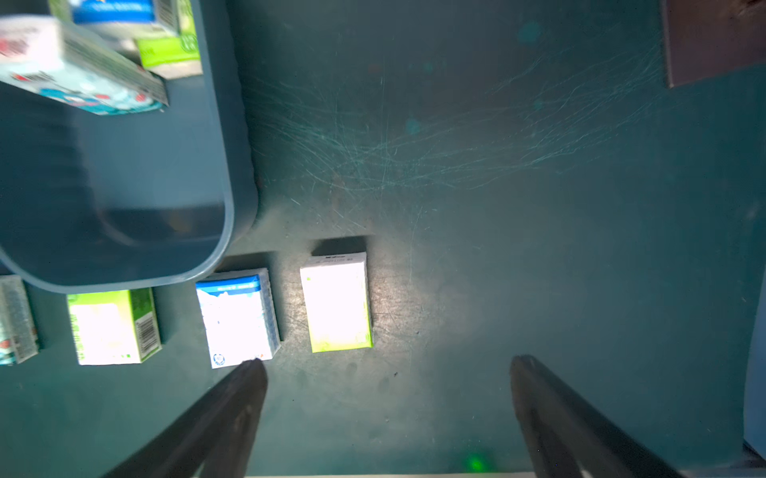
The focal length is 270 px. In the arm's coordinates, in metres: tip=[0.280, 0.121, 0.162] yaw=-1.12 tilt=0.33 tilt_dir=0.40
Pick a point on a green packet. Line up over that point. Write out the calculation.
Green packet: pixel (168, 55)
Spot straight below the gripper: (381, 261)
Gap right in the image ≈ -0.158 m
Gap up in the image ≈ 0.153 m
Image right, in the arm's axes = (cos(yaw), sin(yaw)) = (cos(-1.12), sin(-1.12)) = (0.436, -0.900)
Image up, in the arm's axes = (-sin(yaw), cos(yaw)) = (0.900, 0.436)
Move = gap right × image right + gap up × image up = -0.158 × (0.436, -0.900) + 0.153 × (0.900, 0.436) = (0.069, 0.209) m
New position = tip + move = (0.280, 0.121) + (0.069, 0.209) = (0.349, 0.330) m
Length of the move = √(0.069² + 0.209²) = 0.220 m
Lined up to begin with (within 0.02 m)? 0.220 ≥ 0.02, so no
